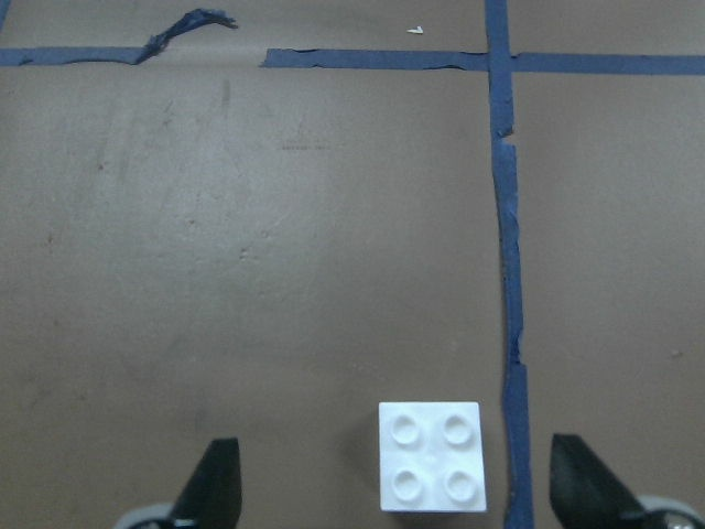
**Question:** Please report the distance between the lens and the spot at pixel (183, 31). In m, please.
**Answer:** Roughly 0.239 m from the viewpoint.

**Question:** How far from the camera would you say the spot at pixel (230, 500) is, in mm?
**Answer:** 137 mm.

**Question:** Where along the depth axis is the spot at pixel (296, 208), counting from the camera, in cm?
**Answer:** Roughly 20.9 cm from the viewpoint.

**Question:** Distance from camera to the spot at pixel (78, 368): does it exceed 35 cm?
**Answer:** No

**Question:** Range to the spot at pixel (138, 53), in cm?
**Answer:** That's 23.6 cm.

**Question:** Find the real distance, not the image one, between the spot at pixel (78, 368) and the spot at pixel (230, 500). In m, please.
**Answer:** Estimated: 0.093 m.

